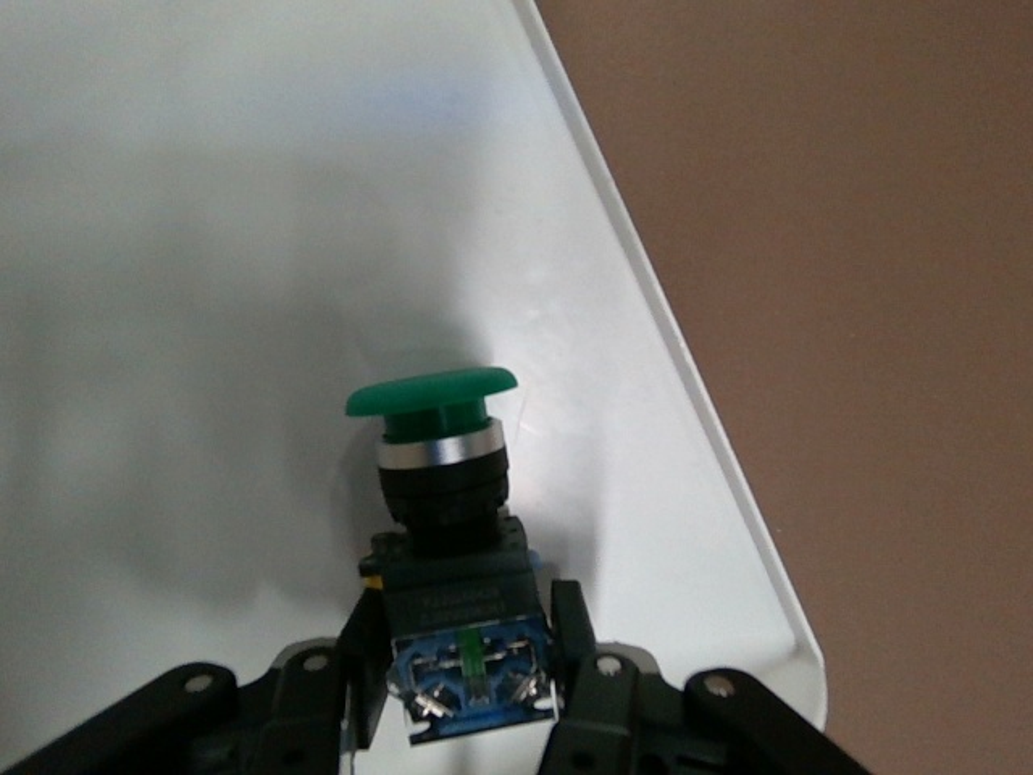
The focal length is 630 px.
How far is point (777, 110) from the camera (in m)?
0.226
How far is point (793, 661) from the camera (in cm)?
18.5
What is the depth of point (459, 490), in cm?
13.6
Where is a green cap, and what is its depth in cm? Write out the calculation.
Pixel: (439, 404)
Endpoints: (427, 374), (438, 438)
Size in pixels = √((438 - 427)² + (438 - 374)²) = 65 px
Actual size ≈ 1.4 cm
Depth = focal length × actual size / size in pixels = 630 × 1.4 / 65 = 13.6 cm
